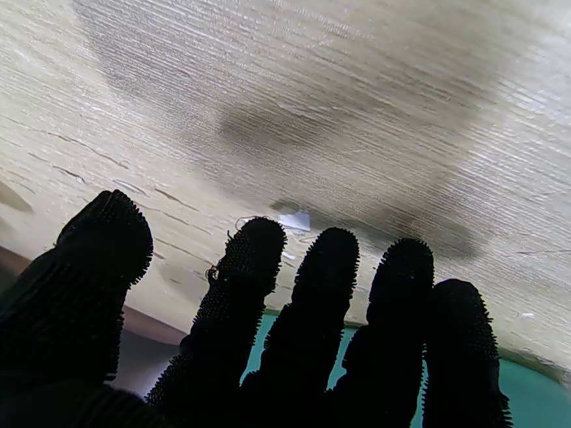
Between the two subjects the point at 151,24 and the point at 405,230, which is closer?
the point at 151,24

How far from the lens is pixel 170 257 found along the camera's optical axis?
25.1 cm

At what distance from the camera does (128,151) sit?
0.151 meters

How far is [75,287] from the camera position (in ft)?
0.204

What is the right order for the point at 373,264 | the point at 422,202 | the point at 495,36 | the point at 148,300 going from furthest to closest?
1. the point at 148,300
2. the point at 373,264
3. the point at 422,202
4. the point at 495,36

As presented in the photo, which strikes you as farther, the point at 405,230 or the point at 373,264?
the point at 373,264

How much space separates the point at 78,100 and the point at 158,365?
0.446 meters

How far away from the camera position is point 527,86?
76 mm

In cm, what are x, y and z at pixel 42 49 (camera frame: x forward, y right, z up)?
(11.5, -8.3, 5.7)

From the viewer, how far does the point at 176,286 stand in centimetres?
31.0

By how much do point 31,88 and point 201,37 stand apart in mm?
93

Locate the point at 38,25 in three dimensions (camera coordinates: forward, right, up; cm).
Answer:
(10.7, -7.9, 6.0)

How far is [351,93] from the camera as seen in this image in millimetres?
90

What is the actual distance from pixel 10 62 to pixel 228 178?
0.310ft

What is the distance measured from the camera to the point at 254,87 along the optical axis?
99 mm

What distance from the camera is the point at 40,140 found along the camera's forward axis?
17.2cm

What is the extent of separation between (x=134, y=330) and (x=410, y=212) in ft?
1.606

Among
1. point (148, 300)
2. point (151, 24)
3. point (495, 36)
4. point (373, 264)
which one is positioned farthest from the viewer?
point (148, 300)

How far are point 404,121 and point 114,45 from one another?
3.38 inches

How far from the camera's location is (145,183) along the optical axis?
0.558 ft

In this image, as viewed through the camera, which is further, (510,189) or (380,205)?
(380,205)

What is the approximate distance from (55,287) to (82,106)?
10.1cm

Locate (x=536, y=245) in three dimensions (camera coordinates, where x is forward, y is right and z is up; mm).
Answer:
(113, 74, -9)
